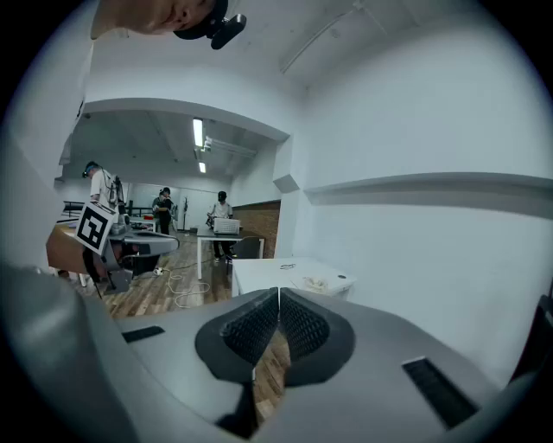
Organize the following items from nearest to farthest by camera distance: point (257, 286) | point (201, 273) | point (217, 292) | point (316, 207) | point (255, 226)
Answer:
point (257, 286) < point (316, 207) < point (217, 292) < point (201, 273) < point (255, 226)

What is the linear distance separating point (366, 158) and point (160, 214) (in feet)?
15.641

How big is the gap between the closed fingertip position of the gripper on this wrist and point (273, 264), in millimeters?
1016

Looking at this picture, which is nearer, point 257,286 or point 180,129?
point 257,286

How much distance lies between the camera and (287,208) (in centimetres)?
165.6

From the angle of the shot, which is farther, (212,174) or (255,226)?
(212,174)

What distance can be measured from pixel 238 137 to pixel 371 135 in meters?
3.689

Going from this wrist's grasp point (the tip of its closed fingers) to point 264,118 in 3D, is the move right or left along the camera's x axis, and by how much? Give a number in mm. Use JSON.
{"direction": "left", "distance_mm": 151}

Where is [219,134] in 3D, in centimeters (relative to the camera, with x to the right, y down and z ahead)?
(-174.1, -263.7, 323.2)

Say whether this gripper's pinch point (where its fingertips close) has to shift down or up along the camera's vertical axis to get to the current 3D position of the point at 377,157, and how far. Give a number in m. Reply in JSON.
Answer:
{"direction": "up", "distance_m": 0.515}

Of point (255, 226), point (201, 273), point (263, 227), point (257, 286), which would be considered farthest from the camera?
point (255, 226)

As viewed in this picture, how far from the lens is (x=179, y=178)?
5335 mm

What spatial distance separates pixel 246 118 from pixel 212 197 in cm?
592.7

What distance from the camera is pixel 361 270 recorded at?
3.047 ft

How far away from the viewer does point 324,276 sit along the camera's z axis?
92.5cm

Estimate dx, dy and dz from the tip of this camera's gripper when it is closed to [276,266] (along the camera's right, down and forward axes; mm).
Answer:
(-13, 301, 918)

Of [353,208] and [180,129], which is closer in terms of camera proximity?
[353,208]

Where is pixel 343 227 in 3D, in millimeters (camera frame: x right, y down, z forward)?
(605, 44, 1138)

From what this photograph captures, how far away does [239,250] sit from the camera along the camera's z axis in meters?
1.949

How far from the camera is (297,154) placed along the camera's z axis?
1.390 metres

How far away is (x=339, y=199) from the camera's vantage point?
120.3cm

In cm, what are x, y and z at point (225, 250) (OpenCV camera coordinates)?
(-140.1, 71.3, 323.1)

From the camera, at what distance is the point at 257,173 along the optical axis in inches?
123.91

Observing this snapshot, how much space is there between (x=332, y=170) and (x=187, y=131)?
463.9 cm

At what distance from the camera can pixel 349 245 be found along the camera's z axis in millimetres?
1059

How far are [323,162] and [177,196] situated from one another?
7.054m

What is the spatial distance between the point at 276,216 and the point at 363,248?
1677mm
